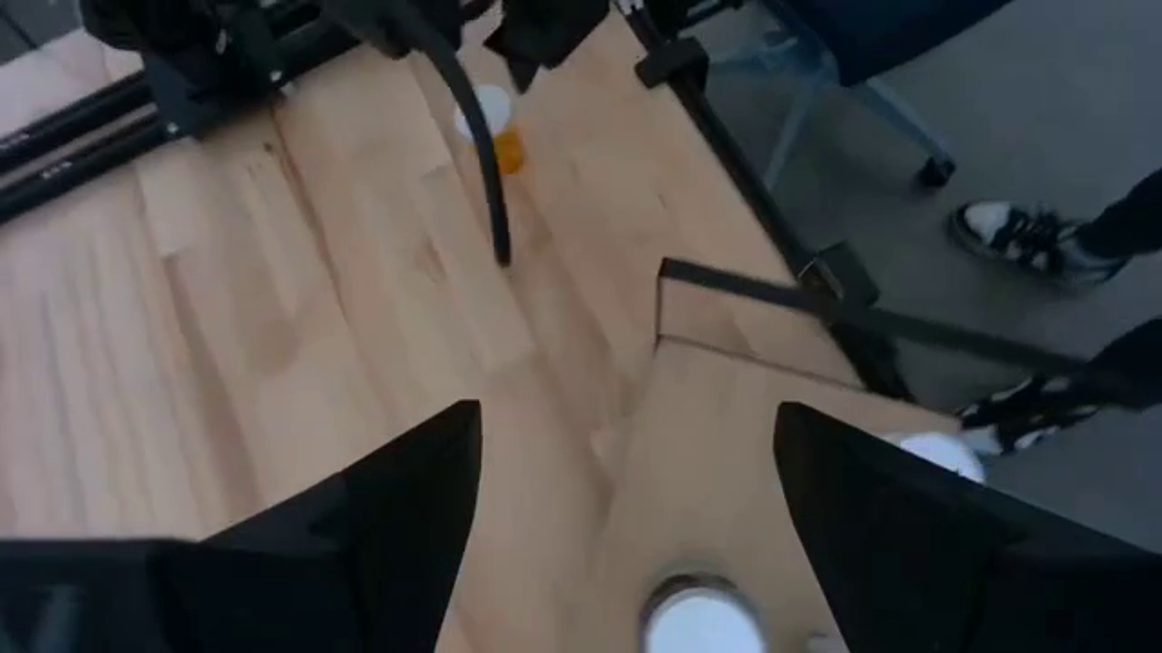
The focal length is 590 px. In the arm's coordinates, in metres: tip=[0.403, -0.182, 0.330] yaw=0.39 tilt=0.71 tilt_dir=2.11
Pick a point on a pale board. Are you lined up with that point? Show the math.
Pale board: at (727, 472)
Where the gripper would land if lowered vertically: (664, 515)
Error right in the image ≈ 0.042 m
Error up in the image ≈ 0.025 m
Image right, in the arm's axes = (cos(yaw), sin(yaw)) = (cos(0.39), sin(0.39)) = (0.925, 0.380)
Image up, in the arm's axes = (-sin(yaw), cos(yaw)) = (-0.380, 0.925)
Move = error right × image right + error up × image up = 0.042 × (0.925, 0.380) + 0.025 × (-0.380, 0.925) = (0.029, 0.039) m
New position = tip + move = (0.403, -0.182) + (0.029, 0.039) = (0.432, -0.143) m
Length of the move = √(0.029² + 0.039²) = 0.049 m
Lined up (within 0.02 m)? 0.049 ≥ 0.02, so no
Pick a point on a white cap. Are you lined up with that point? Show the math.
White cap: at (696, 615)
Where the gripper would land if lowered vertically: (664, 515)
Error right in the image ≈ 0.013 m
Error up in the image ≈ -0.049 m
Image right, in the arm's axes = (cos(yaw), sin(yaw)) = (cos(0.39), sin(0.39)) = (0.925, 0.380)
Image up, in the arm's axes = (-sin(yaw), cos(yaw)) = (-0.380, 0.925)
Move = error right × image right + error up × image up = 0.013 × (0.925, 0.380) + (-0.049) × (-0.380, 0.925) = (0.031, -0.040) m
New position = tip + move = (0.403, -0.182) + (0.031, -0.040) = (0.434, -0.222) m
Length of the move = √(0.031² + (-0.040)²) = 0.051 m
Lined up (within 0.02 m)? 0.051 ≥ 0.02, so no
